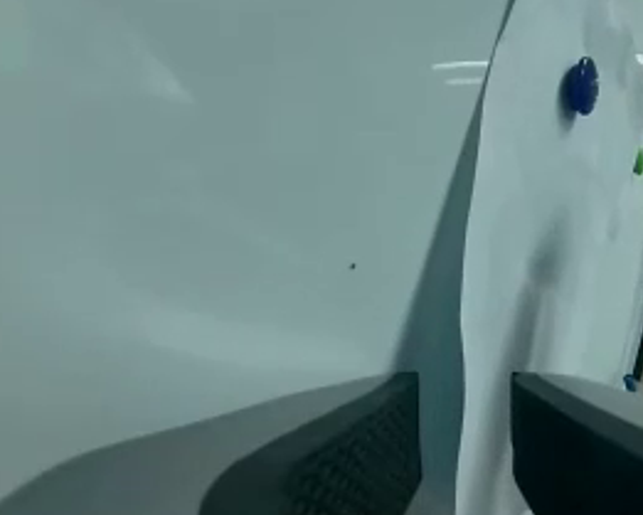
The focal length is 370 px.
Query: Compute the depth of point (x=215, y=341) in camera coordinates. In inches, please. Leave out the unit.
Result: 3.1
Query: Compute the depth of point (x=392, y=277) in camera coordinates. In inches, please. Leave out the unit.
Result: 4.0
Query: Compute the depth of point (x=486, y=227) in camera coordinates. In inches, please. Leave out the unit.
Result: 4.7
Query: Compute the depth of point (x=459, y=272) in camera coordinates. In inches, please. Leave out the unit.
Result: 4.7
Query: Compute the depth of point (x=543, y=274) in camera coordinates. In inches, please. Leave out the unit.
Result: 6.3
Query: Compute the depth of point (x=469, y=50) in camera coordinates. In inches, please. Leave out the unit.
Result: 3.7
